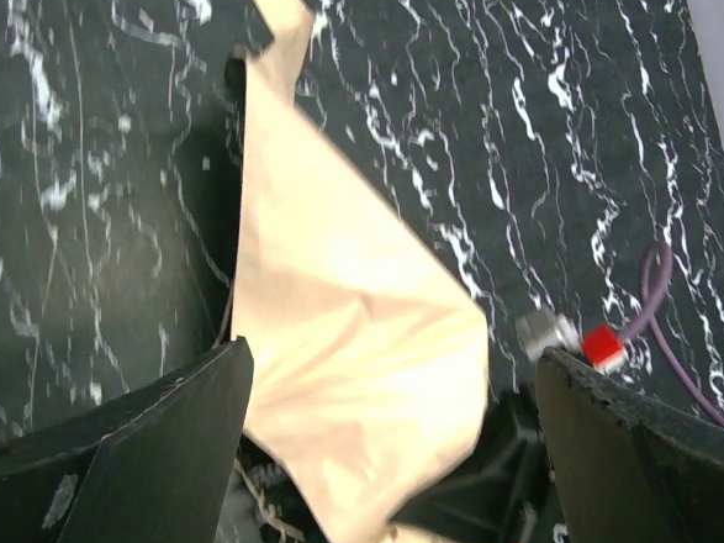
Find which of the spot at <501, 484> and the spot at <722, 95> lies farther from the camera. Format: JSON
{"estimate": "spot at <722, 95>"}
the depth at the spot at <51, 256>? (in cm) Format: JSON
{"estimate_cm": 29.7}
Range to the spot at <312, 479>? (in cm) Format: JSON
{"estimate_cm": 27.5}
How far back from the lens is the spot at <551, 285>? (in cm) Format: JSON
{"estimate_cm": 45.2}
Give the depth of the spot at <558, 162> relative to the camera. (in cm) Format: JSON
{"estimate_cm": 46.5}
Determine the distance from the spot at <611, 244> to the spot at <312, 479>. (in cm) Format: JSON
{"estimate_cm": 36.2}
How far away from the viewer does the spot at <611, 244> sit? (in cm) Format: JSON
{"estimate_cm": 48.8}
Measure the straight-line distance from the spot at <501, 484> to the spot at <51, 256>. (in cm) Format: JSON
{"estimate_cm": 29.0}
